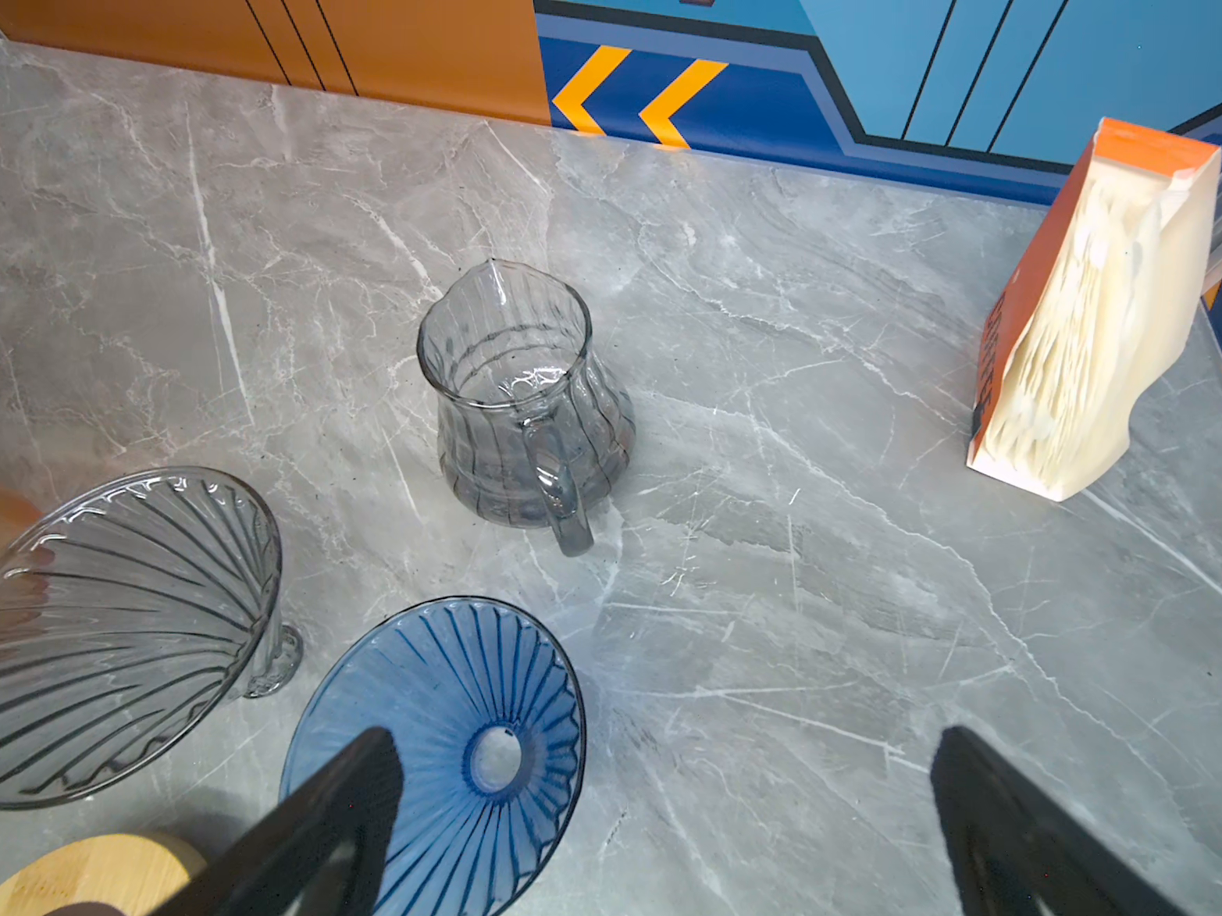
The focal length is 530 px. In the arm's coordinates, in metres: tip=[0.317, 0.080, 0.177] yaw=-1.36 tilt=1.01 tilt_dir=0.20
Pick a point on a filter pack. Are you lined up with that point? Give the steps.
Filter pack: pixel (1095, 325)
Where the gripper would land if lowered straight down: (662, 777)
Offset right in the picture ≈ 0.207 m
Offset up in the picture ≈ 0.174 m
Picture right, in the arm's axes = (cos(yaw), sin(yaw)) = (cos(-1.36), sin(-1.36)) = (0.209, -0.978)
Picture up, in the arm's axes = (-sin(yaw), cos(yaw)) = (0.978, 0.209)
Move = offset right × picture right + offset up × picture up = 0.207 × (0.209, -0.978) + 0.174 × (0.978, 0.209) = (0.213, -0.166) m
Goal = tip + move = (0.317, 0.080) + (0.213, -0.166) = (0.530, -0.086) m
Distance to move = √(0.213² + (-0.166)²) = 0.270 m
Lined up (within 0.02 m)? 0.270 ≥ 0.02, so no
